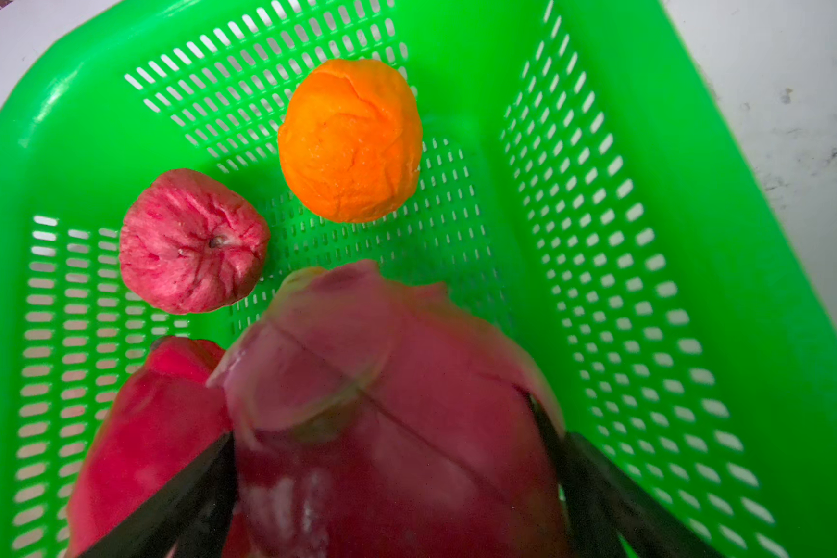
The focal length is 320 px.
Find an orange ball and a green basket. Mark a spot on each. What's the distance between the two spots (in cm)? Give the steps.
Orange ball: at (349, 138), depth: about 13.4 cm
Green basket: at (589, 220), depth: about 11.9 cm
Offset across the image: about 9.7 cm
Depth offset = 13.4 - 11.9 = 1.5 cm
Total distance = sqrt(offset across the image^2 + depth offset^2) = sqrt(9.7^2 + 1.5^2) = 9.8 cm
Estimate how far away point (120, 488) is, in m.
0.089
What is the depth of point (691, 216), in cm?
8.2
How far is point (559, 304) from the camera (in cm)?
14.9
